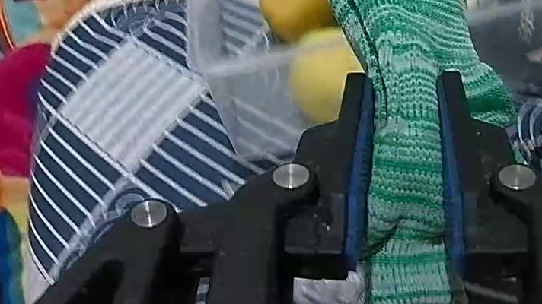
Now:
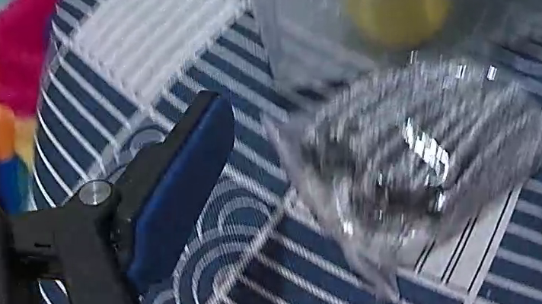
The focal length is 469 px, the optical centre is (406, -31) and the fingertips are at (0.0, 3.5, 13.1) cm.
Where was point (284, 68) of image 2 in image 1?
[241, 143]
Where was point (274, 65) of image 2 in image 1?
[233, 140]
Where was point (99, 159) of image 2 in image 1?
[90, 217]
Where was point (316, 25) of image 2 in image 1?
[268, 106]
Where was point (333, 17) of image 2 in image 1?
[283, 99]
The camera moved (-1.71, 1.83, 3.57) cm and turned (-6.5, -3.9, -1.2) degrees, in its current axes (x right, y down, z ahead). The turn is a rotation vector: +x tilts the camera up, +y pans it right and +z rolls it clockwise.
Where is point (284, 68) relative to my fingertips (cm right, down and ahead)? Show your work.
In image 1: (241, 143)
Lens distortion: too large to triangulate
Depth by eye ≈ 18.0 cm
Right of the camera ≈ -4.9 cm
Down from the camera ≈ 4.0 cm
From the fingertips = (right, down, depth) - fingertips = (-4.9, 4.0, 18.0) - (0.0, 3.5, 13.1) = (-4.9, 0.5, 4.9) cm
Between the fingers? no
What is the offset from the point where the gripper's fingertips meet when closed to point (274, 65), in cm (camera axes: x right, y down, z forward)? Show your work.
In image 1: (233, 140)
Lens distortion: too large to triangulate
Depth by eye ≈ 17.7 cm
Right of the camera ≈ -5.2 cm
Down from the camera ≈ 3.8 cm
From the fingertips = (right, down, depth) - fingertips = (-5.2, 3.8, 17.7) - (0.0, 3.5, 13.1) = (-5.2, 0.3, 4.6) cm
Between the fingers? no
